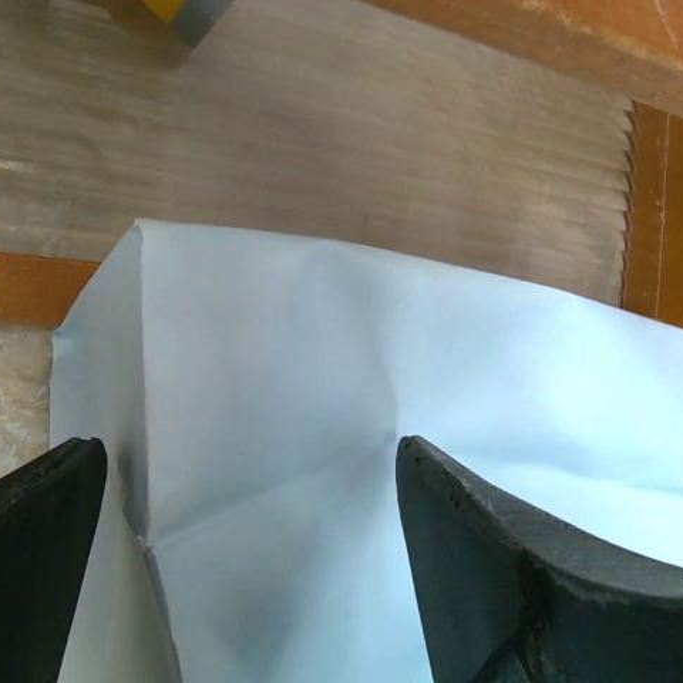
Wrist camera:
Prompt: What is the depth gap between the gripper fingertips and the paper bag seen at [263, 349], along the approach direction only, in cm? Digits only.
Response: 0.7

